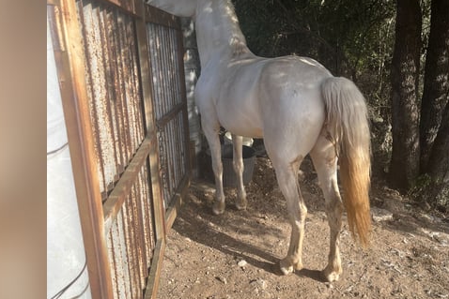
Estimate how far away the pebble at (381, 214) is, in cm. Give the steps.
Opposite edges: (371, 214), (393, 214)
Actual span ≈ 24.6 cm
Apparent span = 393 − 371 = 22 px
Focal length ≈ 410 px
Distance = focal length × actual span / apparent span = 410 × 24.6 / 22 = 458.5 cm
